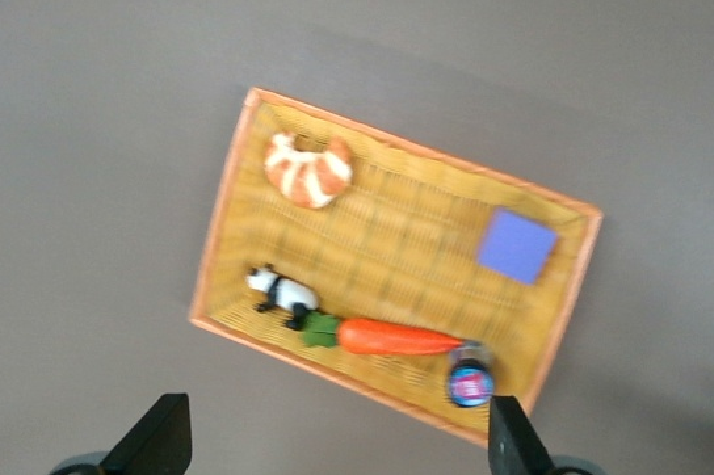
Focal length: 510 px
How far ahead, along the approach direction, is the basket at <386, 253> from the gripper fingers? 445 millimetres from the fingertips.
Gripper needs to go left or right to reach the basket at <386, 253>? Right, I think.
